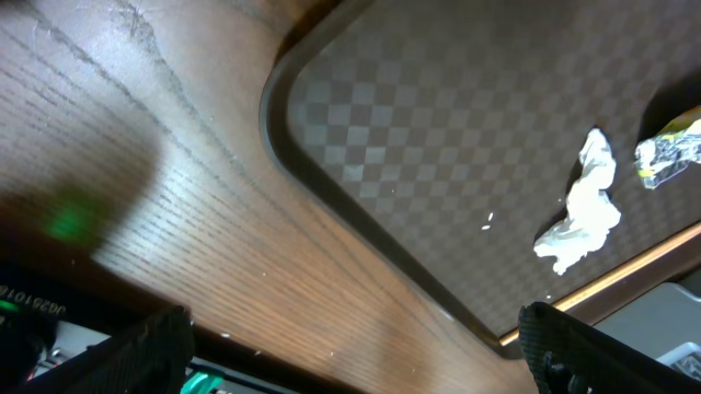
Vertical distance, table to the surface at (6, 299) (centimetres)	2.9
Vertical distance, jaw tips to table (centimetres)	13.0
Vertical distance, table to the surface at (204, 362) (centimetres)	1.6
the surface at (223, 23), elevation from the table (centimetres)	0.0
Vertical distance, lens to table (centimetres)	18.9
